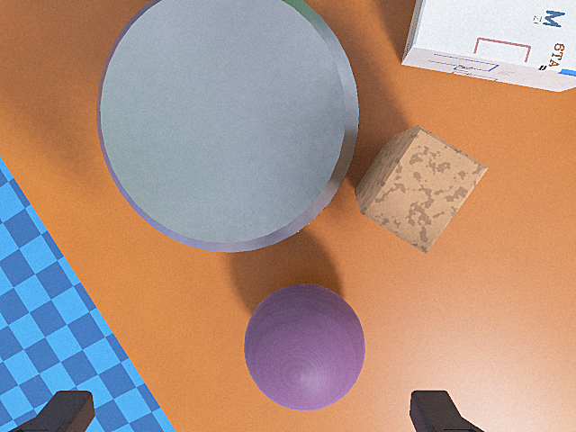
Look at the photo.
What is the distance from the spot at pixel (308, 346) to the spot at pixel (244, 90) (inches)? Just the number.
3
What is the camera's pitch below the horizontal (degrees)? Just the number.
78
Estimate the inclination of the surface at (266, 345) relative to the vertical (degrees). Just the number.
53
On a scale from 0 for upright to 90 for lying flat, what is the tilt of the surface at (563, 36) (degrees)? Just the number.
90
